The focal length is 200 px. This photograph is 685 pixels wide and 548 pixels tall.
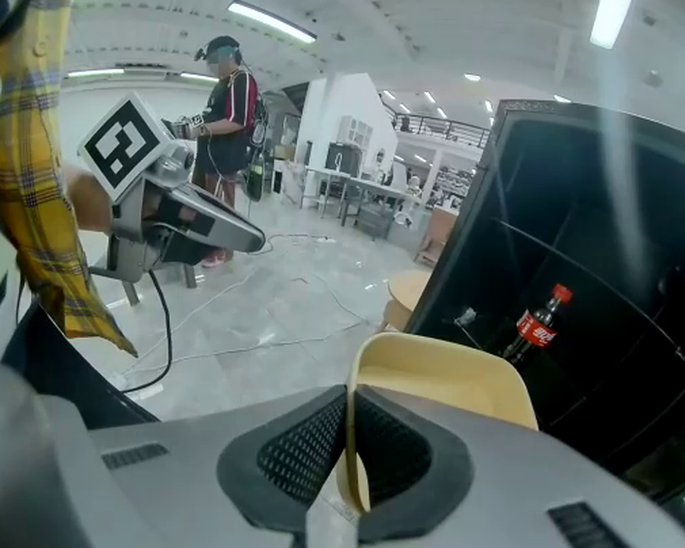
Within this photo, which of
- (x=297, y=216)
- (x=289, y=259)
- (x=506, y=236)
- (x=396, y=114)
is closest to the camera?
(x=506, y=236)

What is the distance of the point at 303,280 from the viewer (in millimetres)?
1656

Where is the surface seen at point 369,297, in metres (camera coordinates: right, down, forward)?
(0.217, 0.189, 1.624)

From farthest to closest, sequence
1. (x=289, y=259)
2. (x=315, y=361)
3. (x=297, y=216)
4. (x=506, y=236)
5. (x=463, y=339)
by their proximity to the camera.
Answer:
1. (x=297, y=216)
2. (x=289, y=259)
3. (x=315, y=361)
4. (x=463, y=339)
5. (x=506, y=236)

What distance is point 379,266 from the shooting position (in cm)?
220.7

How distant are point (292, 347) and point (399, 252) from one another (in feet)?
6.946

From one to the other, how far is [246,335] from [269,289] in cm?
46.4

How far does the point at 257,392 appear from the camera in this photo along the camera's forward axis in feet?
2.561

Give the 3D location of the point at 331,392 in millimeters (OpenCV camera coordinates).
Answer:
(-6, 60, 94)

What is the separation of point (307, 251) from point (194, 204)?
6.669 ft

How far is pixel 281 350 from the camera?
101.2 centimetres

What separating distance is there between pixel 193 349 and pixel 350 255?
1768 millimetres

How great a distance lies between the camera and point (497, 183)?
0.227 meters

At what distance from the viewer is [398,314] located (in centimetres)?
82.9

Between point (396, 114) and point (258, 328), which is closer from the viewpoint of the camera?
point (258, 328)

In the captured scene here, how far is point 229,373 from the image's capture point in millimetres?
821

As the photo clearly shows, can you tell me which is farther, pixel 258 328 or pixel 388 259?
pixel 388 259

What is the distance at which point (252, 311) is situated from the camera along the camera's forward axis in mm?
1220

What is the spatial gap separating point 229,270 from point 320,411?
1717 millimetres

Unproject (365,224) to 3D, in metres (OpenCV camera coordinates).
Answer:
(0.372, -0.814, 3.320)

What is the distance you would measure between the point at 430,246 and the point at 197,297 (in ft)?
8.556

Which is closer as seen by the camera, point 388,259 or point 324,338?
point 324,338

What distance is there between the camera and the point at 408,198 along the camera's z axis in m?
3.020
